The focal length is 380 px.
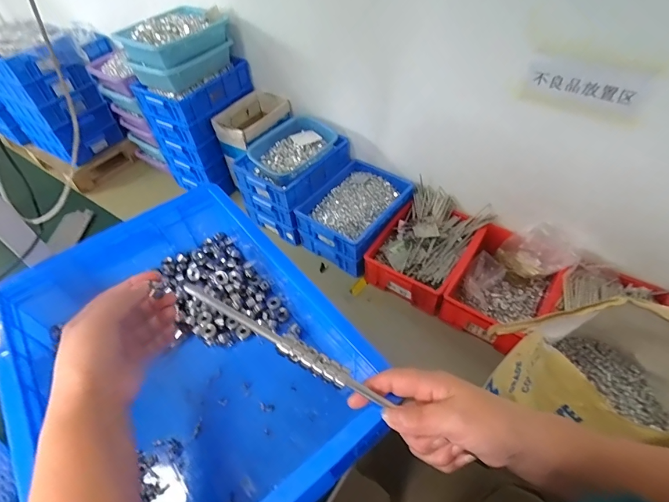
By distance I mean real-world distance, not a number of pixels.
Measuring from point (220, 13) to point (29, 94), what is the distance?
0.93m

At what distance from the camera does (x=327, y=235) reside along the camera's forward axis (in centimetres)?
146.3

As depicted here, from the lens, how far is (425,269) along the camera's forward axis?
137.3 centimetres

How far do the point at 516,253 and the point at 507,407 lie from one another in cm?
123.2

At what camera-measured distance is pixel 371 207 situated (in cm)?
154.6

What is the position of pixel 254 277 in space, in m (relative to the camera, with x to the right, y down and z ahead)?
(-0.117, 0.039, 0.553)

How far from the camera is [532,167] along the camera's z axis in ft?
4.34

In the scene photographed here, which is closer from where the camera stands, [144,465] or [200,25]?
[144,465]

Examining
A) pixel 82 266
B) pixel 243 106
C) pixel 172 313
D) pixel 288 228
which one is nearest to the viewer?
pixel 172 313

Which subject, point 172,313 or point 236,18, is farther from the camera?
point 236,18

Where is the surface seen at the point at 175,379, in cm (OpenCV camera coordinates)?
(-19.6, 15.8, 46.9)

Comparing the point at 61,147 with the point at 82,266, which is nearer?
the point at 82,266

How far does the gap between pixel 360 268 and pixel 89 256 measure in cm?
103.9

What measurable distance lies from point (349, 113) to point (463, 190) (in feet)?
1.93

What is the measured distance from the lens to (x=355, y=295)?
4.805ft

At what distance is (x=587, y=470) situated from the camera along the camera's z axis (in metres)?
0.30

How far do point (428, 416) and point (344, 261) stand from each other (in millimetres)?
1189

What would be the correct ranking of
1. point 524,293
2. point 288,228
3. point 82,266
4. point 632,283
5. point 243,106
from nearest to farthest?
point 82,266 < point 632,283 < point 524,293 < point 288,228 < point 243,106

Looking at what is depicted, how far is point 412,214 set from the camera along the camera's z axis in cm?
160.8

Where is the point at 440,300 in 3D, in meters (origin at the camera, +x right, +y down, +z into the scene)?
(0.363, 0.170, 1.302)

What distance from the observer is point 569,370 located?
650 mm

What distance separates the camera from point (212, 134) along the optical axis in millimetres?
1690

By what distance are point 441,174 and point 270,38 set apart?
934 millimetres
